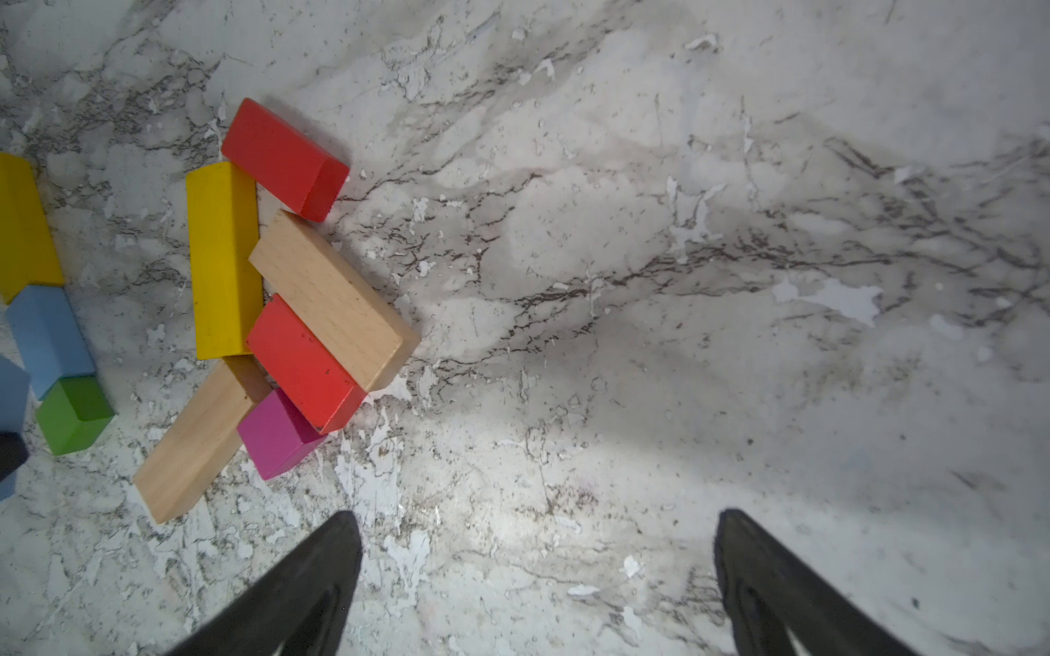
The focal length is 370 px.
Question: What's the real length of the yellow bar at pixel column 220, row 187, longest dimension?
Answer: Roughly 9.1 centimeters.

